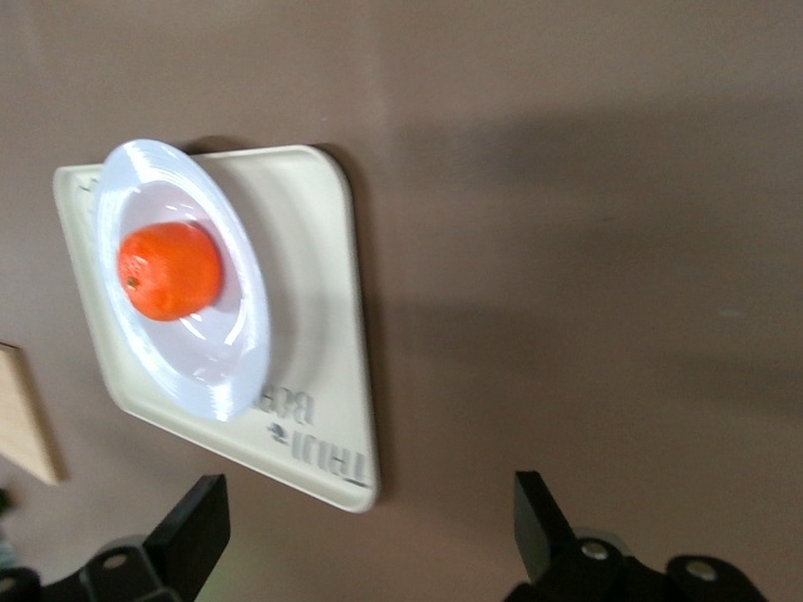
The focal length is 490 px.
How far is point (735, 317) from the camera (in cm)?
20.1
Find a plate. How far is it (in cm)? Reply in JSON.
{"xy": [223, 376], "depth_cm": 39.8}
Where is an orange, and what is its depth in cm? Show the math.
Location: (170, 270)
Opposite edges: (125, 289), (217, 249)
Apparent span = √((217 − 125)² + (289 − 249)²) = 100 px
Real span ≈ 7.3 cm
Depth = focal length × real span / apparent span = 490 × 7.3 / 100 = 35.8 cm
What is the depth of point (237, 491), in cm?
48.5
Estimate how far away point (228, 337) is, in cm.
39.1
